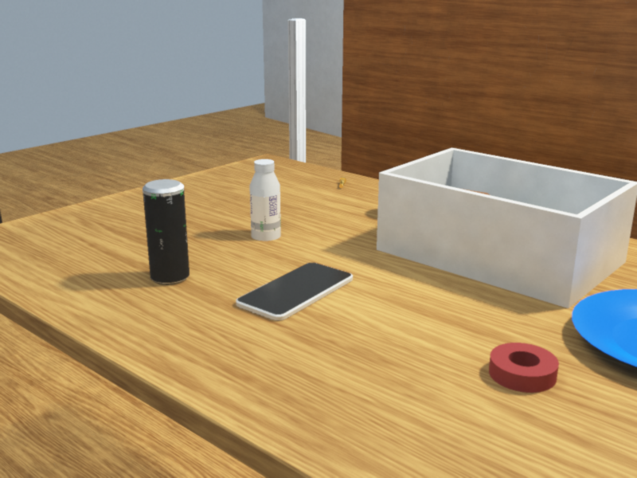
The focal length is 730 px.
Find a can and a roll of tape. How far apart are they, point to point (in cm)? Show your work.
Can: at (166, 231), depth ≈ 94.6 cm
Roll of tape: at (532, 370), depth ≈ 73.9 cm
Difference across the image ≈ 43.8 cm
Depth difference = 94.6 - 73.9 = 20.7 cm
Total distance = √(difference across the image² + depth difference²) = √(43.8² + 20.7²) = 48.4 cm
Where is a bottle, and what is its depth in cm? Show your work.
Location: (265, 202)
Edge pixels: (264, 159), (265, 240)
Span in pixels = √((265 - 264)² + (240 - 159)²) = 81 px
Real span ≈ 12.5 cm
Depth = focal length · real span / span in pixels = 730 · 12.5 / 81 = 112.7 cm
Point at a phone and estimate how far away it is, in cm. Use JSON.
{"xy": [294, 291], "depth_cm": 94.1}
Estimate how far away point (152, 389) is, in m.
0.749
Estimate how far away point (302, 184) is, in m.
1.417
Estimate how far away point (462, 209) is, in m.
0.979
